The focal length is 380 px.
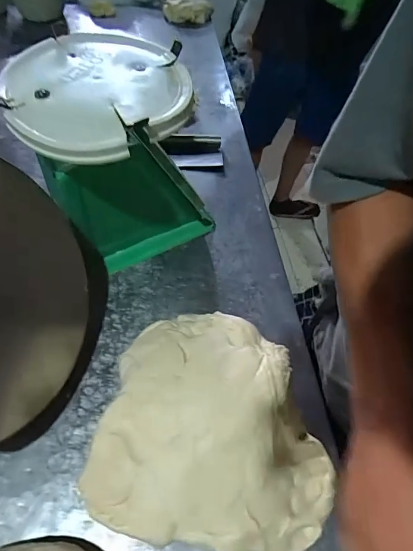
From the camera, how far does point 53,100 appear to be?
16.86 inches

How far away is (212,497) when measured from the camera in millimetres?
371

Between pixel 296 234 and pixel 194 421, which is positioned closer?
pixel 194 421

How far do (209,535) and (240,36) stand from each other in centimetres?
265.1

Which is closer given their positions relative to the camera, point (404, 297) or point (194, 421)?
point (404, 297)

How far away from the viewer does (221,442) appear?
38.7 cm

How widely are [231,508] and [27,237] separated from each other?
0.597m

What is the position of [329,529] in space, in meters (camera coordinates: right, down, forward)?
(0.133, 0.275, 0.426)

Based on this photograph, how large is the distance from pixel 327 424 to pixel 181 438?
0.822 ft

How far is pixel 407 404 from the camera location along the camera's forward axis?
270mm

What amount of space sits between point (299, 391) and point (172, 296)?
0.773 feet

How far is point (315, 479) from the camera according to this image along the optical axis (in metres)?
0.430

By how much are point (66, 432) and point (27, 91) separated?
1.346ft

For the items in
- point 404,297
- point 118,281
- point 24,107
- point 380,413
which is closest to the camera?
point 380,413

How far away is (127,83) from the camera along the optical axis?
0.455 meters

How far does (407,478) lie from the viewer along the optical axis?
9.61 inches

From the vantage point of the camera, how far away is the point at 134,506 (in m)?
0.368

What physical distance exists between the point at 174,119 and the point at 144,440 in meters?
0.348

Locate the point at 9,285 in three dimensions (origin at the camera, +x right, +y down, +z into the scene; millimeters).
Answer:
(-400, 20, 752)

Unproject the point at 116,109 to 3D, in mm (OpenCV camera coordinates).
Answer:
(-101, -187, 420)

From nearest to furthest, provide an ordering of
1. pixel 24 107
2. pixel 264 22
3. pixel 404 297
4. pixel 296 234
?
pixel 404 297 < pixel 24 107 < pixel 264 22 < pixel 296 234

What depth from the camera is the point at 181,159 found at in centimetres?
79.1
